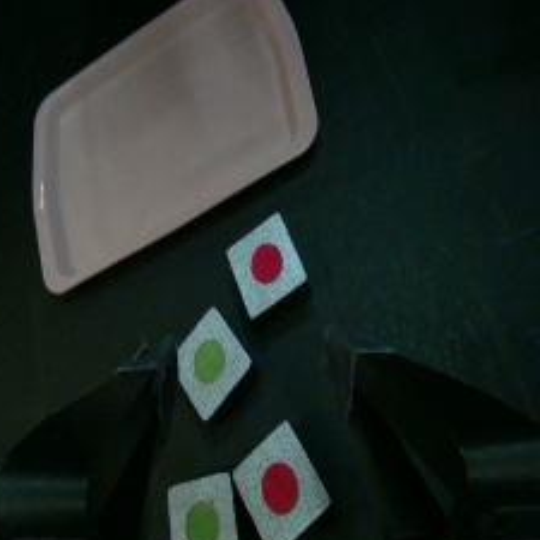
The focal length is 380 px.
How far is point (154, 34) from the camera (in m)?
0.287
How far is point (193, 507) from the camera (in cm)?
18.6
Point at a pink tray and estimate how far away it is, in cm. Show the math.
Pixel: (212, 97)
Edge pixels: (33, 202), (298, 42)
Span in the image = √((298 − 33)² + (202 − 42)²) = 310 px
Actual span ≈ 21.0 cm
Depth = focal length × actual span ÷ span in the image = 380 × 21.0 ÷ 310 = 25.7 cm
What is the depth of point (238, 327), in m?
0.214
